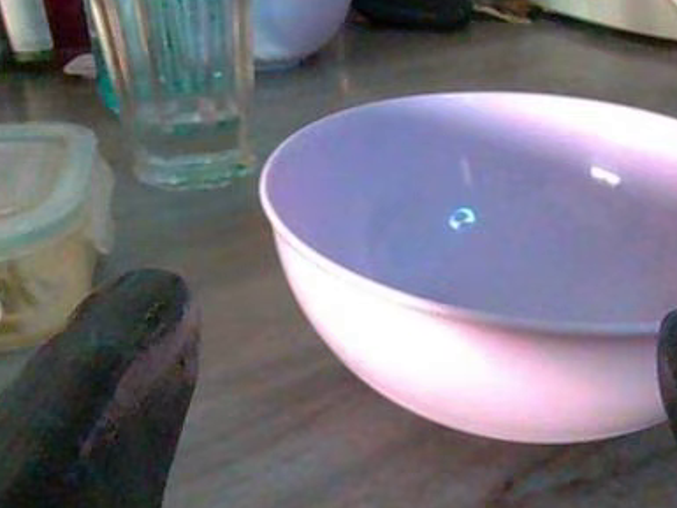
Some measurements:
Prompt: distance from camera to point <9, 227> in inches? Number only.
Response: 8.0

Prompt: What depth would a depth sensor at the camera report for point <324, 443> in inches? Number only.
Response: 7.0

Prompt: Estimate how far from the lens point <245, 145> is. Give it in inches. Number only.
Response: 13.1

